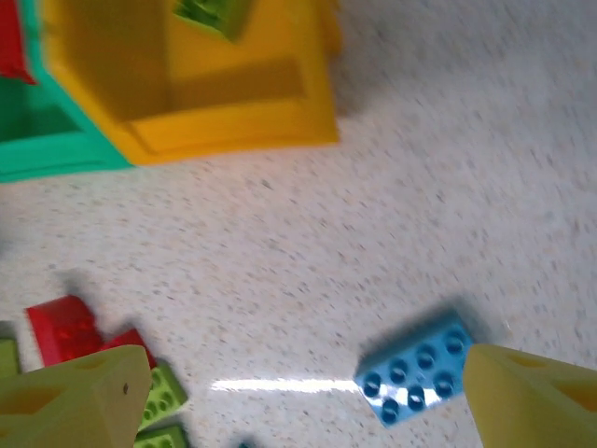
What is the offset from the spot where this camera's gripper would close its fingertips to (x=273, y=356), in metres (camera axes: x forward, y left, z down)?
(0.137, 0.018, 0.046)

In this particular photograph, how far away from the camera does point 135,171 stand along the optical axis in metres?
0.248

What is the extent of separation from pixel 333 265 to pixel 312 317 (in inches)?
1.38

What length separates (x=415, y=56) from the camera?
18.9 cm

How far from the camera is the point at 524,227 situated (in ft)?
0.595

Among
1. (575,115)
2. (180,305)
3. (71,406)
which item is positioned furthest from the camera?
(180,305)

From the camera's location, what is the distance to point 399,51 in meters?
0.191

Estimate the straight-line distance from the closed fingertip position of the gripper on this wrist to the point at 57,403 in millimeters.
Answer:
53

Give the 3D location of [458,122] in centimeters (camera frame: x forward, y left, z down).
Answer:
(18.6, -8.1, -5.4)

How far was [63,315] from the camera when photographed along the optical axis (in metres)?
0.254

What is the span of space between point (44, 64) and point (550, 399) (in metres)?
0.211

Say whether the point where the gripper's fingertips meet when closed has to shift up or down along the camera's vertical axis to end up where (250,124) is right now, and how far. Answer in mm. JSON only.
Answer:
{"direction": "up", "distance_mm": 85}

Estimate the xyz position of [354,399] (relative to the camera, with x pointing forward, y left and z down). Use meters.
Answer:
(0.217, -0.032, 0.102)

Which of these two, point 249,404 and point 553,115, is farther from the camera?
point 249,404

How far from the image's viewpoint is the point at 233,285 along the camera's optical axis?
234 millimetres

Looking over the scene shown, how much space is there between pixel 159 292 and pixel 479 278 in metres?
0.201

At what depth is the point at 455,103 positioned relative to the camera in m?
0.185

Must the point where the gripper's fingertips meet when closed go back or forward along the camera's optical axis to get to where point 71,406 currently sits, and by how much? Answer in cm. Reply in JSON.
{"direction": "back", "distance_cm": 2.9}

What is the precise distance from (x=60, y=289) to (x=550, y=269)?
12.84 inches

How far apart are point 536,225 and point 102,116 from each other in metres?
0.224

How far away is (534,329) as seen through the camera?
184 millimetres

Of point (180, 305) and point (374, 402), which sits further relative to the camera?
point (180, 305)

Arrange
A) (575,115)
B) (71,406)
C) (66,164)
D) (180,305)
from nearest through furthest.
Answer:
1. (71,406)
2. (575,115)
3. (66,164)
4. (180,305)

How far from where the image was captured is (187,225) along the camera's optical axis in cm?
23.9

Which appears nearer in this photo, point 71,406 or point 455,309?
point 71,406

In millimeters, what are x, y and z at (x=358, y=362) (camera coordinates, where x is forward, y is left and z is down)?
(213, -34, 79)

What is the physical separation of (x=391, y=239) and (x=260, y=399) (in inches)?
5.28
